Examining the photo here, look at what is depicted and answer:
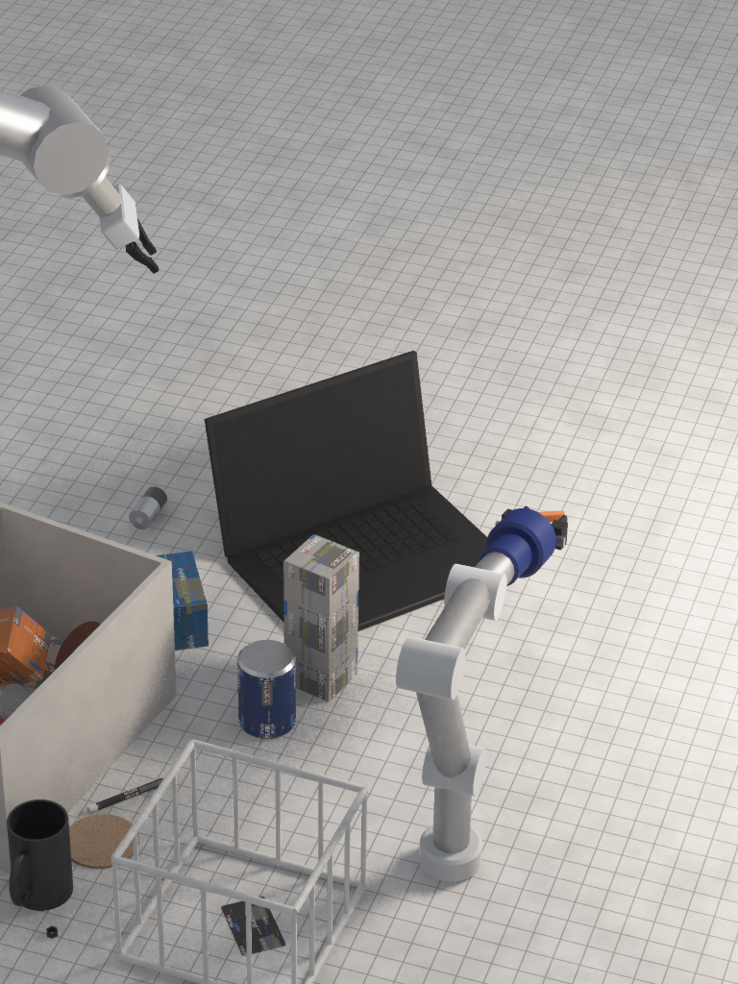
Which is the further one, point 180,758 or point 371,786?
point 371,786

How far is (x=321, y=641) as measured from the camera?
345.6 cm

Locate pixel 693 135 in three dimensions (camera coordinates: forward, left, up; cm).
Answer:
(477.0, -57.3, 62.9)

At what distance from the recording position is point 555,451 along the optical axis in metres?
3.977

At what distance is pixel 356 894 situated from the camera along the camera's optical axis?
3.208 metres

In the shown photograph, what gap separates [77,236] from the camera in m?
4.458

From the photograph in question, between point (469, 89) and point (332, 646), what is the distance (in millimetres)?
1727

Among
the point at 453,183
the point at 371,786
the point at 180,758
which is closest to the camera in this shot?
the point at 180,758

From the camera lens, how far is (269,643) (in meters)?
3.431

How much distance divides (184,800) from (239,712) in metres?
0.154

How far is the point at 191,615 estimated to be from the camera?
11.681ft

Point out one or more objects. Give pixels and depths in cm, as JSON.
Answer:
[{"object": "laptop", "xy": [340, 488], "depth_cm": 380.3}, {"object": "pen", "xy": [124, 796], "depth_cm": 334.5}]

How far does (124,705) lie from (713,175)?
175.8cm

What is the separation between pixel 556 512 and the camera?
11.310ft

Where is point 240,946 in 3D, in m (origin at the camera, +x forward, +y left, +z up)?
(3.150, 0.150, -0.530)

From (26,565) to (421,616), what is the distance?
54.2 cm

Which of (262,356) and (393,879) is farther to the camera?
(262,356)

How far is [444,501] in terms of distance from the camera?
385.1cm
